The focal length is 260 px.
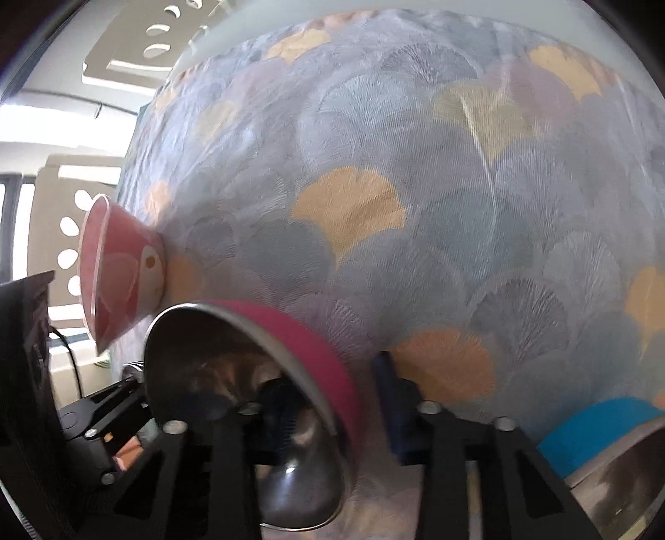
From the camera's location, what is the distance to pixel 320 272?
135mm

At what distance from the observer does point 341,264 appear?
0.429 feet

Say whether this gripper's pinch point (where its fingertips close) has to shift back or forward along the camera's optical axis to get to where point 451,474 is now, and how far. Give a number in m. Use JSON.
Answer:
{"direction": "back", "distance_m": 0.080}

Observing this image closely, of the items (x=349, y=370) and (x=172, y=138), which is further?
(x=172, y=138)

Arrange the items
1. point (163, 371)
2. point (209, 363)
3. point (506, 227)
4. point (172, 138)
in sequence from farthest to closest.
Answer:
point (172, 138) > point (209, 363) > point (163, 371) > point (506, 227)

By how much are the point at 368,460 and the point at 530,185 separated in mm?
180

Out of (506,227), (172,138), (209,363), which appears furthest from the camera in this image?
(172,138)

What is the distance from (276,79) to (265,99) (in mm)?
20

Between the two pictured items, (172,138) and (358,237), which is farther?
(172,138)

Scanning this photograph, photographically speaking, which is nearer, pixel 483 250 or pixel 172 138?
pixel 483 250

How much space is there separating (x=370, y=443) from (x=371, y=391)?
0.037 m

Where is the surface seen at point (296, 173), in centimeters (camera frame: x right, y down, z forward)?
(-2.1, -6.8, 13.5)

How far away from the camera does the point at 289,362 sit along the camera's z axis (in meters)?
0.088

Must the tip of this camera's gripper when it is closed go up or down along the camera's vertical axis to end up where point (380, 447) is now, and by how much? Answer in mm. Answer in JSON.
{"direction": "down", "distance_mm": 56}

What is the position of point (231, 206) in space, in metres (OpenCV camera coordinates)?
(-0.067, -0.057, 0.154)

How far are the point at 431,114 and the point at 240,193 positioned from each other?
124mm

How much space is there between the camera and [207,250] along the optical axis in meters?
0.165

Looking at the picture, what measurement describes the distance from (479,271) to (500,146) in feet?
0.218

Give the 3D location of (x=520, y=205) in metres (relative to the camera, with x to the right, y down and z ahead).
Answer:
(0.090, -0.042, 0.094)

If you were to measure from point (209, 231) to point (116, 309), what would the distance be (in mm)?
92

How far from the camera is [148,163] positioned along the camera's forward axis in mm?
196

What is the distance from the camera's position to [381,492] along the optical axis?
0.135m

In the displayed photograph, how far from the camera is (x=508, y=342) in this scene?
10.3cm

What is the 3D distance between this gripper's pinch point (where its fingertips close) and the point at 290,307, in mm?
41

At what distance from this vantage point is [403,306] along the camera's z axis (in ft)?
0.399

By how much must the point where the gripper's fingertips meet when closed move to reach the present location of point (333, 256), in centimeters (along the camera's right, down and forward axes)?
(-0.1, -5.5, 0.3)

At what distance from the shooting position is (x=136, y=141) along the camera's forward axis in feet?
0.687
